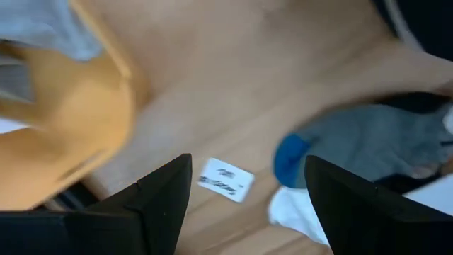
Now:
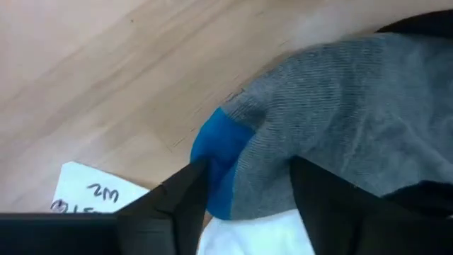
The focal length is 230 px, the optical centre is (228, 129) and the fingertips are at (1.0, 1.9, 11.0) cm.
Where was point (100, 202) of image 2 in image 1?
[224, 178]
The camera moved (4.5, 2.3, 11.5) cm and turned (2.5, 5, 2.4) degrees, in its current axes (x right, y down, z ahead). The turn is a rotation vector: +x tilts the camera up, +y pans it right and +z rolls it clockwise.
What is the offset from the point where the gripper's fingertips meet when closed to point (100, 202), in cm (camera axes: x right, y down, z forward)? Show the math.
In image 1: (224, 178)
Lens distortion: small
With the camera's turn undone = (224, 178) rotated by (-2.5, -5, -2.4) degrees = (206, 189)
Disparity in x = 206 - 100 = 106 px
Pixels from centre = 206 - 228 = -22 px
Depth = (focal length · move right - pixels from centre · move ahead) / disparity = (230 · 4.5 - (-22) · 11.5) / 106 = (1035 - (-253)) / 106 = 1288 / 106 = 12.2 cm
Right of the camera = (x - centre x) · depth / focal length = (100 - 228) · 12.2 / 230 = -6.8 cm
Down from the camera = (y - centre y) · depth / focal length = (202 - 129) · 12.2 / 230 = 3.9 cm
Offset = (right, down, depth) - fingertips = (-6.8, 3.9, 12.2) - (1.0, 1.9, 11.0) = (-7.8, 2.0, 1.2) cm
Would the fingertips close on that exact spot? no
